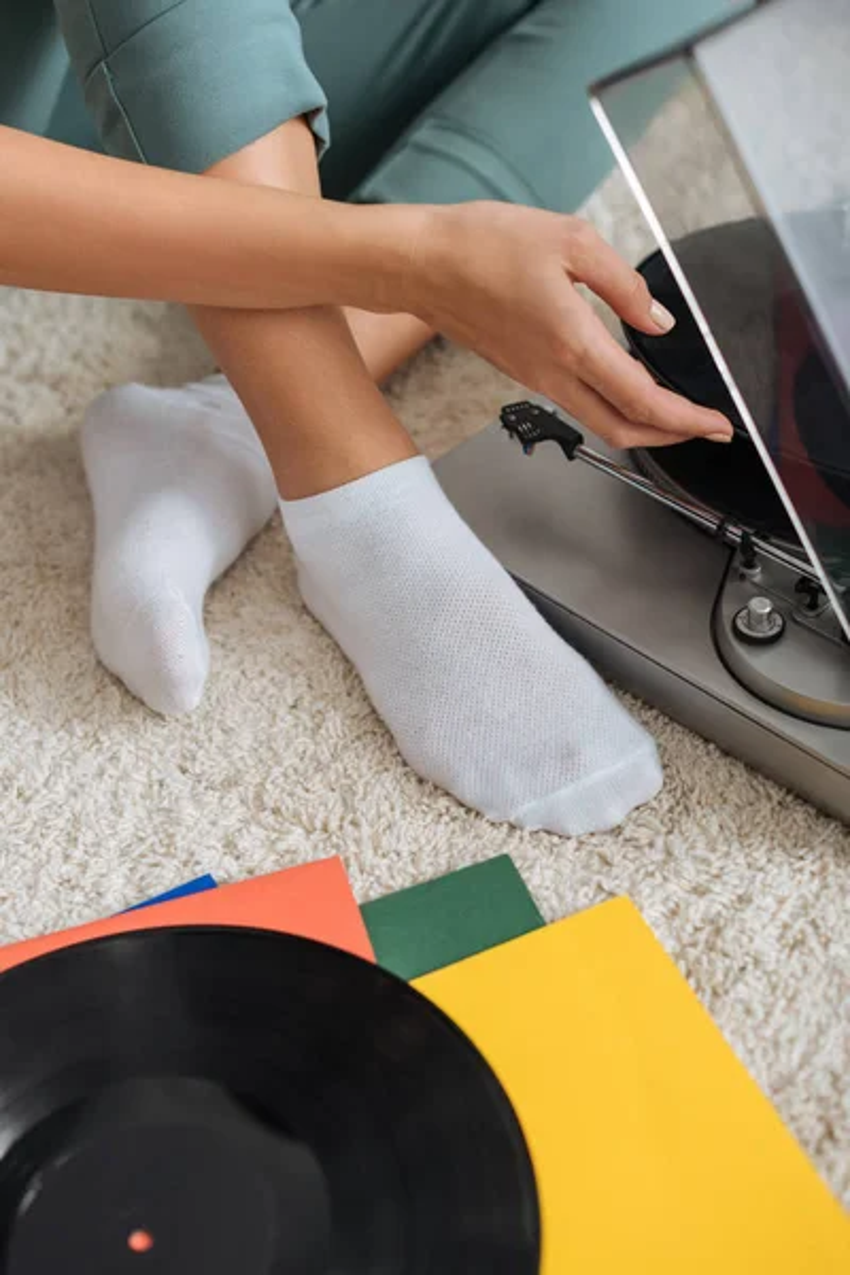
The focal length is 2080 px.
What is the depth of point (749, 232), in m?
0.84
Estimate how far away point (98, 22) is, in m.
1.00
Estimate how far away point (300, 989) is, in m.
0.82
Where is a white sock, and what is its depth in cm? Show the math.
Location: (464, 657)
Edge pixels: (319, 496), (613, 823)
Size in the image = √((613 - 319)² + (823 - 496)²) = 440 px
Actual size ≈ 21.0 cm
Depth = focal length · actual size / size in the image = 2080 · 21.0 / 440 = 99.3 cm
